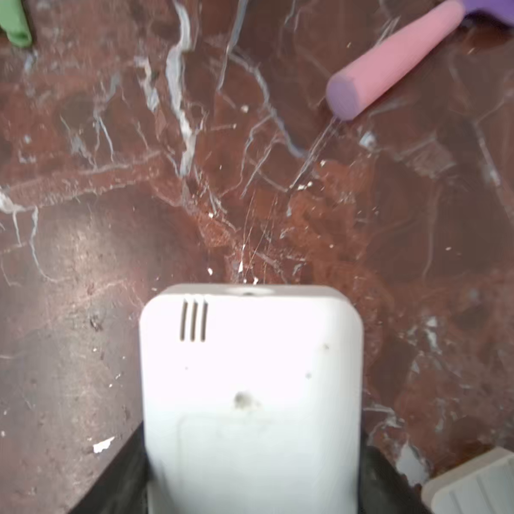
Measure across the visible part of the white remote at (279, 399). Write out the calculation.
Real size ≈ 5.0 cm
Endpoints: (142, 399), (361, 399)
Apparent size = 361 − 142 = 219 px
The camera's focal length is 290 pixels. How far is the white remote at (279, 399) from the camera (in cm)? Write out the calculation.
Distance = focal length × real size ÷ apparent size = 290 × 5.0 ÷ 219 = 6.6 cm
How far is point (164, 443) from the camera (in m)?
0.067
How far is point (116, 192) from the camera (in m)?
0.169
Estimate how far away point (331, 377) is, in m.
0.063
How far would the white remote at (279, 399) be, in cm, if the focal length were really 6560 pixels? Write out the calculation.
Distance = focal length × real size ÷ apparent size = 6560 × 5.0 ÷ 219 = 149.8 cm
